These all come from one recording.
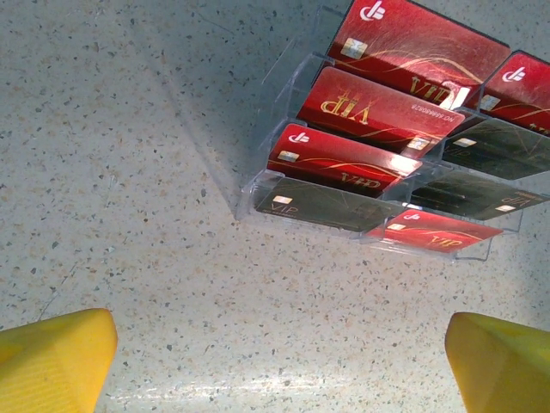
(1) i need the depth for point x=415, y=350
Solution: It's about 27.9cm away.
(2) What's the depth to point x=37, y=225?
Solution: Roughly 20.0cm from the viewpoint.
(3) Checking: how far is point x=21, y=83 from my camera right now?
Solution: I'd say 19.8cm.
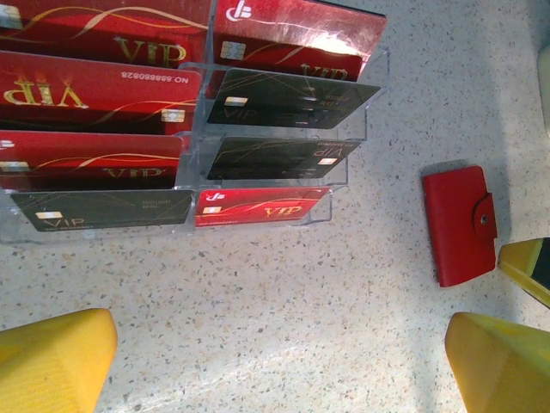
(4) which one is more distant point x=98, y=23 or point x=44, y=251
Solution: Point x=44, y=251, it's more distant.
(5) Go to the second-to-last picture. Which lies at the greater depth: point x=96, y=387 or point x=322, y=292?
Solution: Probably point x=322, y=292.
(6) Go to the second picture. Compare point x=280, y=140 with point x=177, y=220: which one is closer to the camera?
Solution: Point x=280, y=140 sits closer.
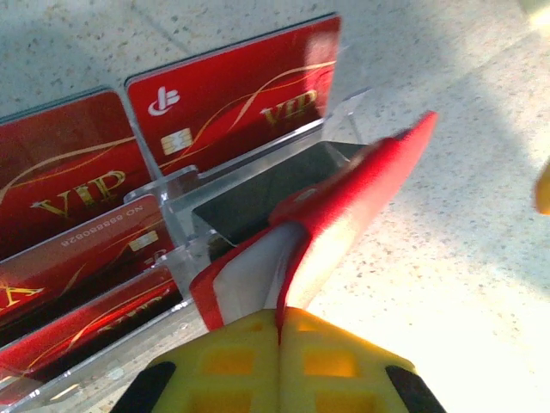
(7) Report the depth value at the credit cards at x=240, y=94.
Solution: Somewhere near 12.4cm.
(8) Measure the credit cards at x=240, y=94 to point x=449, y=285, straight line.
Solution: Somewhere around 24.7cm.
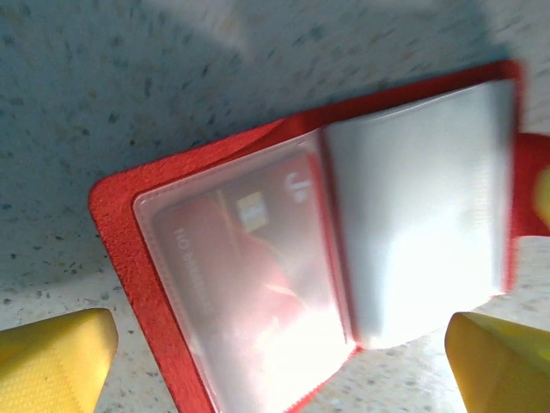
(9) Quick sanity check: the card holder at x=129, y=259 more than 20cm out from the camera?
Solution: no
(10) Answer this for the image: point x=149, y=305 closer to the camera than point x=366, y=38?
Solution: yes
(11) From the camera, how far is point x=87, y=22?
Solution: Approximately 8.9cm.
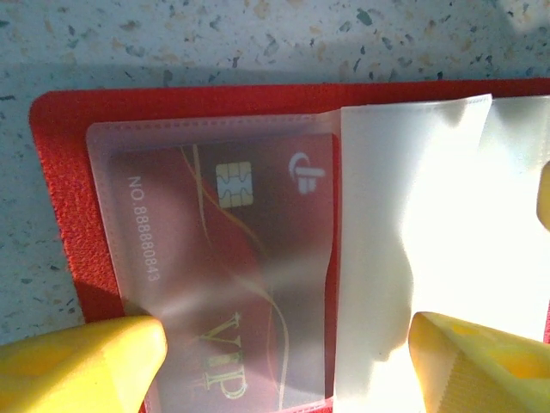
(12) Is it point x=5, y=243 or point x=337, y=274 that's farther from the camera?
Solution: That would be point x=337, y=274.
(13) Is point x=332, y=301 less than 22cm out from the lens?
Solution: yes
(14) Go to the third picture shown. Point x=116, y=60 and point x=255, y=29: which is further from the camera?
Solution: The farther one is point x=255, y=29.
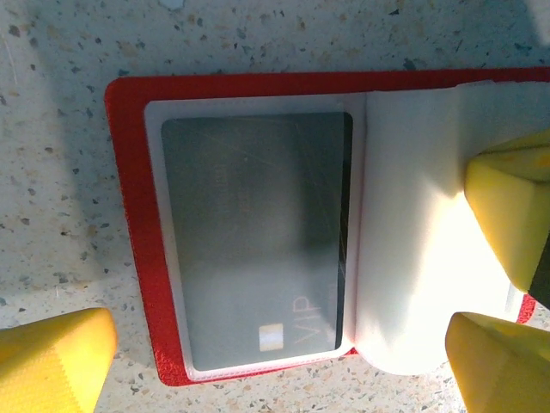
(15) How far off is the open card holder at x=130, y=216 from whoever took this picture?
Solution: 9.8cm.
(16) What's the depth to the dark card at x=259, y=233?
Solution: Roughly 10.2cm.
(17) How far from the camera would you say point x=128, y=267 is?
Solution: 10.9cm from the camera.
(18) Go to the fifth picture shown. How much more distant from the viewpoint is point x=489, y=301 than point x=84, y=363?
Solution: By about 4.9cm.
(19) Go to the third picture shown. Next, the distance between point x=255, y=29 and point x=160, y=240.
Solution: Looks like 17.6cm.
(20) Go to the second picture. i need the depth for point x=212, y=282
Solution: About 24.0cm from the camera.
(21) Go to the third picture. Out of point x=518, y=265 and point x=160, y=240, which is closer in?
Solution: That's point x=160, y=240.
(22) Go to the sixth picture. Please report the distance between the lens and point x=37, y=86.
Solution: It's roughly 8.8cm from the lens.
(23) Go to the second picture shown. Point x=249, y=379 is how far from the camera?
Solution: Roughly 24.9cm from the viewpoint.
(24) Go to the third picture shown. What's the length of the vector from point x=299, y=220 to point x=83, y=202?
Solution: Somewhere around 7.6cm.
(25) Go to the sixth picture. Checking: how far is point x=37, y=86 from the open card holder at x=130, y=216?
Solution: I get 4.2cm.
